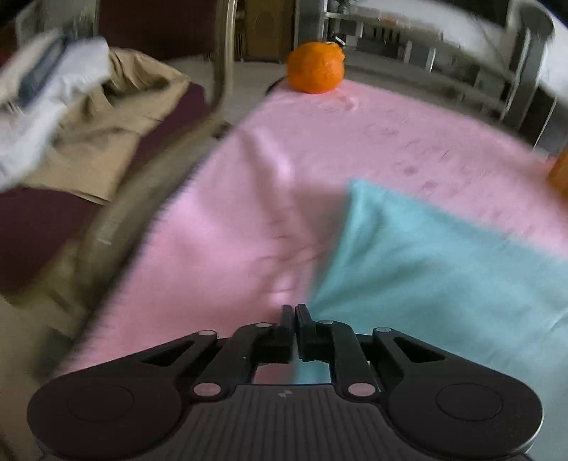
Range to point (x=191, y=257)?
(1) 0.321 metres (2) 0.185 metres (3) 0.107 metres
(2) 0.185 metres
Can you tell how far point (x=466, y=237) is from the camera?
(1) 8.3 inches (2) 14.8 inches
(1) 8.3 inches
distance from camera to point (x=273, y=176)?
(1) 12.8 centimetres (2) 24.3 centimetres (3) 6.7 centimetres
(2) 24.3 centimetres
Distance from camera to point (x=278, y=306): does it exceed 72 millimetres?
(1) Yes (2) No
(1) Yes
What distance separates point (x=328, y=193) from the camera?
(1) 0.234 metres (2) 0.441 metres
(1) 0.234 metres
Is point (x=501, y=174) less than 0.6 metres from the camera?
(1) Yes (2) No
(1) Yes
